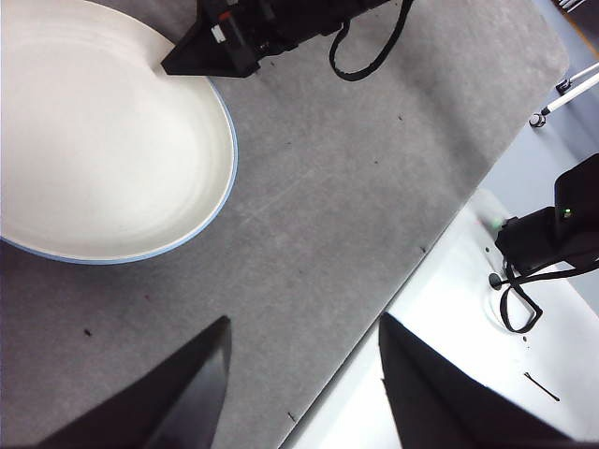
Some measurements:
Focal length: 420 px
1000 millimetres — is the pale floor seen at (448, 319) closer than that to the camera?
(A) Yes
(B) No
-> A
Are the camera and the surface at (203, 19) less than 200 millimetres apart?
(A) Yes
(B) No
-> B
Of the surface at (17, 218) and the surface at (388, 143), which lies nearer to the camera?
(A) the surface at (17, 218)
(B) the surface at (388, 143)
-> A
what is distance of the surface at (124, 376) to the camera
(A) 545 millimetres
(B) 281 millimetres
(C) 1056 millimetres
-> B
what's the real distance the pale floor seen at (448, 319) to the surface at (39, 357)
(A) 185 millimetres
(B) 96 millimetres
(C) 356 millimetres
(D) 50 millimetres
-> C
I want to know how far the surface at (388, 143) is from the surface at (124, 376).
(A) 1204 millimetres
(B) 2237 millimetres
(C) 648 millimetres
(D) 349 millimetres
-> D
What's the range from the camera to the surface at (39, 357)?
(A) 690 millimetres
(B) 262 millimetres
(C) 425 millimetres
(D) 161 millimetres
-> B
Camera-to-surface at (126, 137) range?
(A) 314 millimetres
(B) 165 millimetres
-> A
